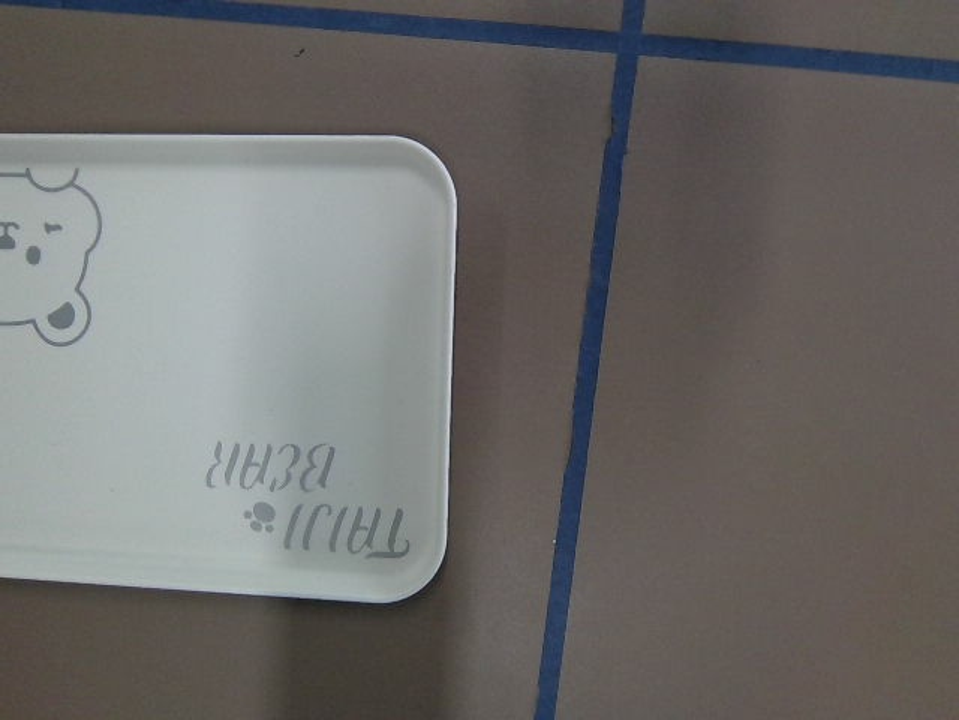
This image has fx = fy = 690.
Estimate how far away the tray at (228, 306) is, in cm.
34.3
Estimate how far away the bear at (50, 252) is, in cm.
35.2
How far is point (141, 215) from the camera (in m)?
0.35
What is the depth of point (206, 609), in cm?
35.3
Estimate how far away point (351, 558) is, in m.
0.34
